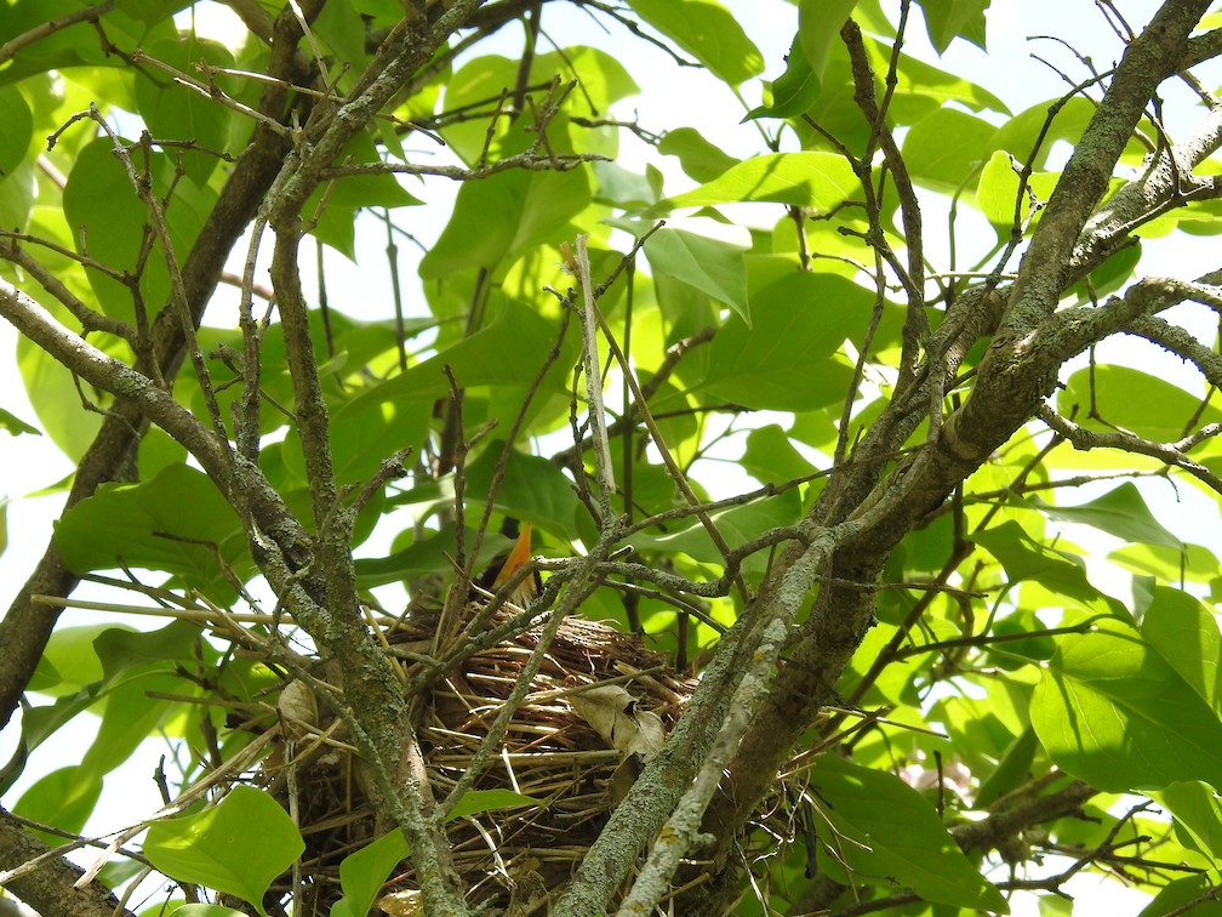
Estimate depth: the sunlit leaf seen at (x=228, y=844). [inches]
It's 24.3 inches away.
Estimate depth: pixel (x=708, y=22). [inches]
It's 34.8 inches away.
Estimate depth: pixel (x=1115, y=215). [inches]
It's 27.2 inches away.
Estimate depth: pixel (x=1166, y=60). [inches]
It's 26.5 inches away.
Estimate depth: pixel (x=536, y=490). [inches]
It's 36.3 inches away.
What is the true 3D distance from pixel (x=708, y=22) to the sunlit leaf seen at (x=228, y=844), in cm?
The distance is about 45.8 centimetres.
